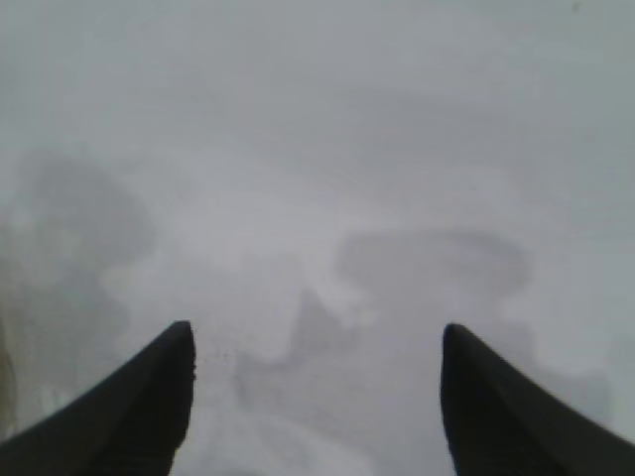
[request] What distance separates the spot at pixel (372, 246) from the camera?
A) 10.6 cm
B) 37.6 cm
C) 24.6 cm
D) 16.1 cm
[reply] C
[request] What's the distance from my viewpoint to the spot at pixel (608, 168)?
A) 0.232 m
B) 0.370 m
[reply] A
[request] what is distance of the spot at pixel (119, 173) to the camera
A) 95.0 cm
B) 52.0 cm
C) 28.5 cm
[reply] C
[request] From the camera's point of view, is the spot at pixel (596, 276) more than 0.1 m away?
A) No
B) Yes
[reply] B
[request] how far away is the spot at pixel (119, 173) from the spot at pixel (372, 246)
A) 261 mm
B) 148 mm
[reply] B
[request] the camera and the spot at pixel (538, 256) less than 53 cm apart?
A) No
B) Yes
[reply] B
